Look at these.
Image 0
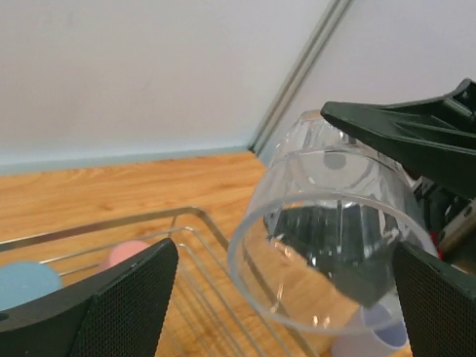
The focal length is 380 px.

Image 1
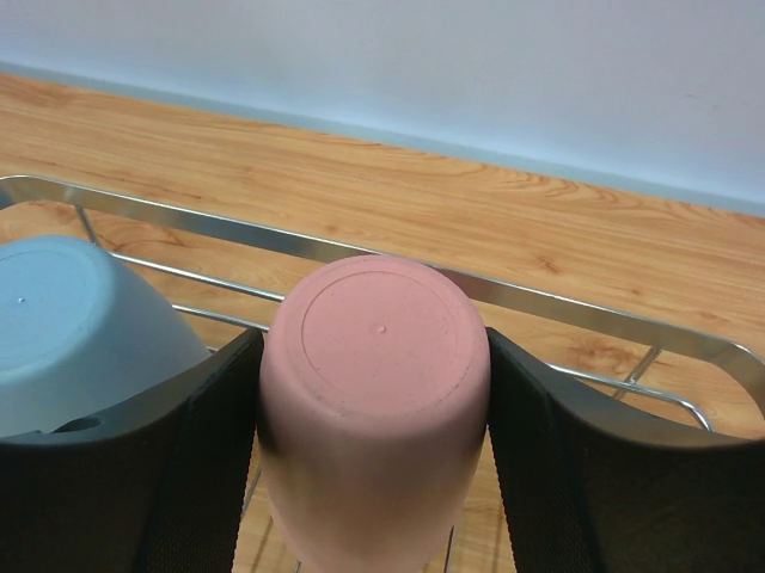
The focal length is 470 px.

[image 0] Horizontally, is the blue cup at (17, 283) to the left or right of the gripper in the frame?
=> left
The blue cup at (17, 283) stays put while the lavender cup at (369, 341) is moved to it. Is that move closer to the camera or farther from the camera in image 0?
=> closer
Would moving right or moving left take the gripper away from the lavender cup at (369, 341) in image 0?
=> left
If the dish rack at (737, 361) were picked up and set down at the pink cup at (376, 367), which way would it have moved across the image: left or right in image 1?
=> left
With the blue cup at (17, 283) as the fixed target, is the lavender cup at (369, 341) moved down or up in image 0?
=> up
